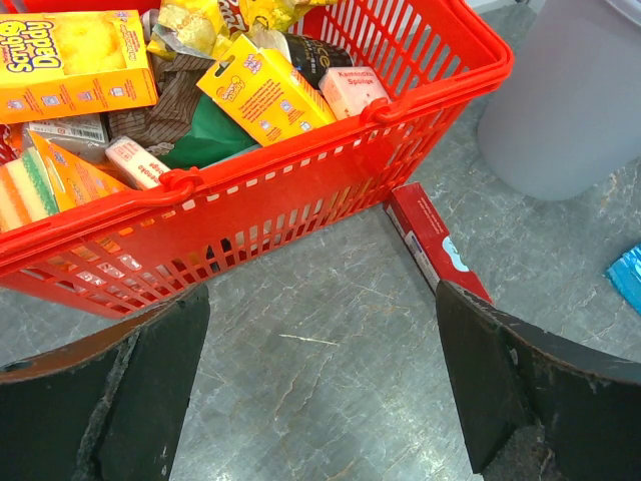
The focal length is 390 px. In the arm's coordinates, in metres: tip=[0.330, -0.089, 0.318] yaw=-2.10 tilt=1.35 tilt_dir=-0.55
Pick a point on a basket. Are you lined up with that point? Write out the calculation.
Basket: pixel (112, 256)
Where the gripper would land if lowered vertically: (299, 392)
Gap right in the picture ≈ -0.146 m
Gap up in the picture ≈ 0.074 m
Picture right, in the arm's axes = (cos(yaw), sin(yaw)) = (cos(-2.10), sin(-2.10)) = (-0.505, -0.863)
Picture up, in the arm's axes = (-sin(yaw), cos(yaw)) = (0.863, -0.505)
Move = gap right × picture right + gap up × picture up = -0.146 × (-0.505, -0.863) + 0.074 × (0.863, -0.505) = (0.138, 0.089) m
Goal = tip + move = (0.330, -0.089) + (0.138, 0.089) = (0.468, 0.000) m
Length of the move = √(0.138² + 0.089²) = 0.164 m
Lined up (within 0.02 m)? 0.164 ≥ 0.02, so no
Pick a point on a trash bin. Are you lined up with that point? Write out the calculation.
Trash bin: pixel (559, 127)
Where the gripper would land if lowered vertically: (299, 392)
Gap right in the picture ≈ 0.297 m
Gap up in the picture ≈ 0.283 m
Picture right, in the arm's axes = (cos(yaw), sin(yaw)) = (cos(-2.10), sin(-2.10)) = (-0.505, -0.863)
Picture up, in the arm's axes = (-sin(yaw), cos(yaw)) = (0.863, -0.505)
Move = gap right × picture right + gap up × picture up = 0.297 × (-0.505, -0.863) + 0.283 × (0.863, -0.505) = (0.094, -0.399) m
Goal = tip + move = (0.330, -0.089) + (0.094, -0.399) = (0.424, -0.488) m
Length of the move = √(0.094² + (-0.399)²) = 0.410 m
Lined up (within 0.02 m)? 0.410 ≥ 0.02, so no
